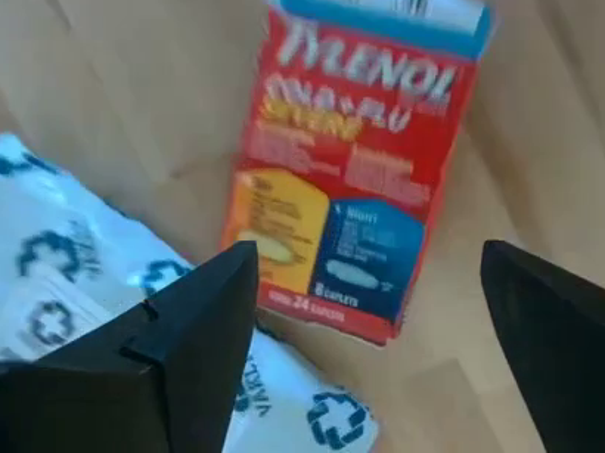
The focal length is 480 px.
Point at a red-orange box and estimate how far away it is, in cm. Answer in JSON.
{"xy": [354, 195], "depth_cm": 18.2}
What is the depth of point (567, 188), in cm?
18.7
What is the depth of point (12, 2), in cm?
21.4
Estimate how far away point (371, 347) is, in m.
0.209
